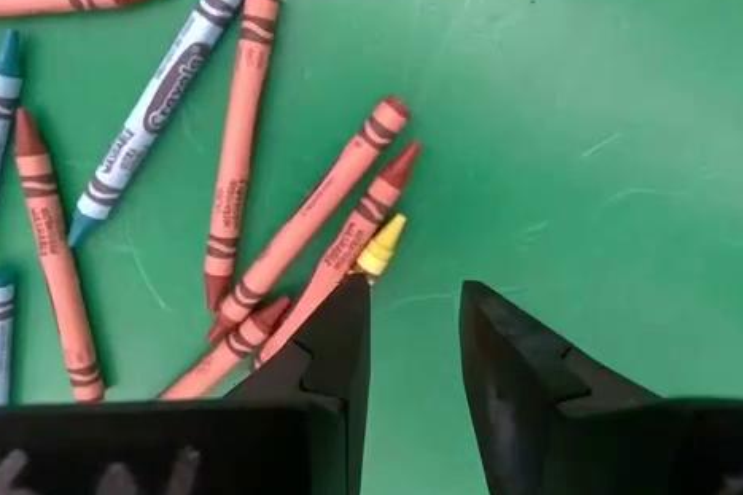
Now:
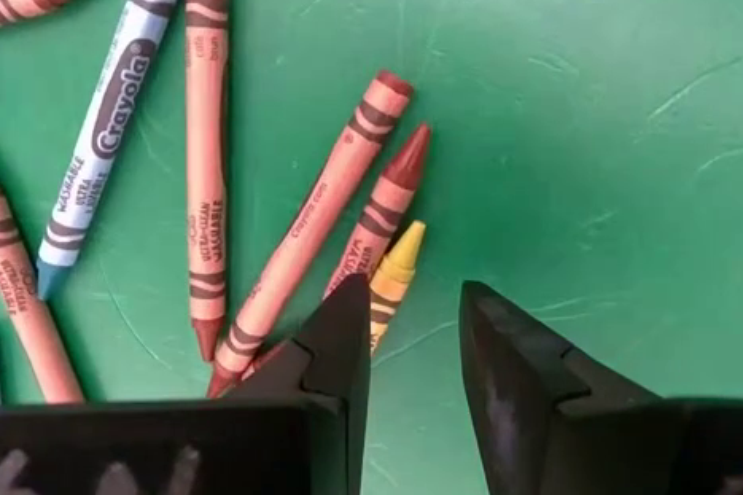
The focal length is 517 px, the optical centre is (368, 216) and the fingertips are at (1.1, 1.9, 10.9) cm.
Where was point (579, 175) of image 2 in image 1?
[526, 193]
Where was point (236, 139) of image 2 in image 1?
[263, 133]
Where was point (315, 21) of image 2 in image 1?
[340, 49]
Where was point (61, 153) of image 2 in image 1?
[108, 124]
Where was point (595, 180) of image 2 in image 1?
[537, 197]
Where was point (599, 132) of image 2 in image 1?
[543, 162]
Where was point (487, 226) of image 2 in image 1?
[453, 223]
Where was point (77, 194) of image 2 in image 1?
[122, 160]
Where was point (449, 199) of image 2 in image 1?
[427, 200]
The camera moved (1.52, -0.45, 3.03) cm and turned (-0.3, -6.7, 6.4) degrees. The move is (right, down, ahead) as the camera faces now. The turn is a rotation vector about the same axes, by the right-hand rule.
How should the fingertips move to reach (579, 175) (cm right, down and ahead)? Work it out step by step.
Match in image 1: (526, 193)
Lens distortion: small, but there's too little parallax to triangulate reliably
Estimated depth ≈ 11.0 cm
Right of the camera = (x - centre x) · depth / focal length = (579 - 368) · 11.0 / 517 = 4.5 cm
Down from the camera = (y - centre y) · depth / focal length = (175 - 216) · 11.0 / 517 = -0.9 cm
From the fingertips = (right, down, depth) - fingertips = (4.5, -0.9, 11.0) - (1.1, 1.9, 10.9) = (3.4, -2.8, 0.1) cm
Is that point where the fingertips would close? no
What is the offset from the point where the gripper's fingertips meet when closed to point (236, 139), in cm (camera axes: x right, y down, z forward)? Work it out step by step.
Match in image 1: (263, 133)
Lens distortion: small
Without the rotation = (263, 133) rotated by (0.3, 6.7, -6.4) degrees = (316, 140)
Shift in x = 316 - 236 = 80 px
Pixels from centre = 316 - 368 = -52 px
Depth = (focal length · move right - pixels from centre · move ahead) / shift = (517 · 1.52 - (-52) · 3.03) / 80 = (785.84 - (-157.56)) / 80 = 943.4 / 80 = 11.8 cm
Right of the camera = (x - centre x) · depth / focal length = (236 - 368) · 11.8 / 517 = -3.0 cm
Down from the camera = (y - centre y) · depth / focal length = (139 - 216) · 11.8 / 517 = -1.8 cm
From the fingertips = (right, down, depth) - fingertips = (-3.0, -1.8, 11.8) - (1.1, 1.9, 10.9) = (-4.1, -3.7, 0.9) cm
Is that point where the fingertips would close? no
